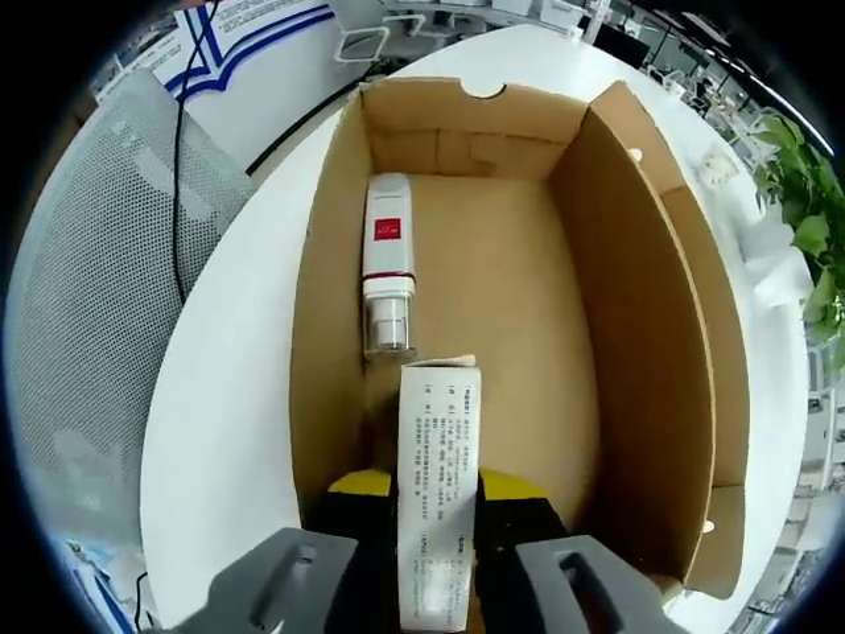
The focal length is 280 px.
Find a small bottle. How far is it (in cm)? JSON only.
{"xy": [388, 231], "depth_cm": 14.6}
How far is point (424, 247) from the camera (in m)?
0.17
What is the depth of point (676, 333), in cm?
9.5
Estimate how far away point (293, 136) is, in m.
1.22
